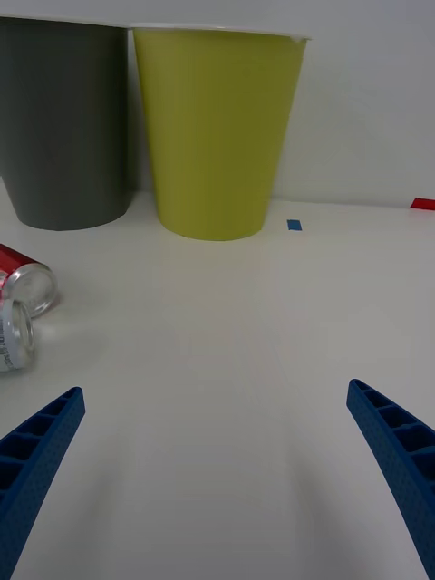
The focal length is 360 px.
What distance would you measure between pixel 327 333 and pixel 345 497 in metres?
0.150

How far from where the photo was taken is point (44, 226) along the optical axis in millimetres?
467

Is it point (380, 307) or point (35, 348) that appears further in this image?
point (380, 307)

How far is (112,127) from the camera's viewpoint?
43.5 cm

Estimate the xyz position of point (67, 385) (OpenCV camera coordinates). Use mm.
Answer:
(-111, 71, 265)

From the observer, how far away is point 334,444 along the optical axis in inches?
9.32

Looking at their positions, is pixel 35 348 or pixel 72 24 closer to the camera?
pixel 35 348

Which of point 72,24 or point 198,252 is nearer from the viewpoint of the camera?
point 72,24

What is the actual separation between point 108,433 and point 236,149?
31.7cm

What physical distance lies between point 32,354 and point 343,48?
21.36 inches

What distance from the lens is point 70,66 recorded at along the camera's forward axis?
0.357 meters

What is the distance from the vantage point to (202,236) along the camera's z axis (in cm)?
46.9

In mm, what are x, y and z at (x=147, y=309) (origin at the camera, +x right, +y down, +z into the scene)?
(-67, 18, 345)

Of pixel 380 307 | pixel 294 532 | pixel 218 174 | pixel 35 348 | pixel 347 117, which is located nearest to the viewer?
pixel 294 532

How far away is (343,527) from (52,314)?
28.3 cm

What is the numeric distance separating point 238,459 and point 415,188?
0.569 meters

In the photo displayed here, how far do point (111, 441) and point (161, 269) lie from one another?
21.5 cm

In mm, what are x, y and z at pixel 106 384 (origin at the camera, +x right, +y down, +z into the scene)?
(-83, 71, 267)

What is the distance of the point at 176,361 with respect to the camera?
11.44 inches

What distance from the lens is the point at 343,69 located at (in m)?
0.500

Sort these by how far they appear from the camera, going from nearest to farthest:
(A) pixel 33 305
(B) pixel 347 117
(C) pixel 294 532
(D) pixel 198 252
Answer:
(C) pixel 294 532 < (A) pixel 33 305 < (D) pixel 198 252 < (B) pixel 347 117

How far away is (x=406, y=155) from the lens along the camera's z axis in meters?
0.567

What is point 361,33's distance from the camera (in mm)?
476
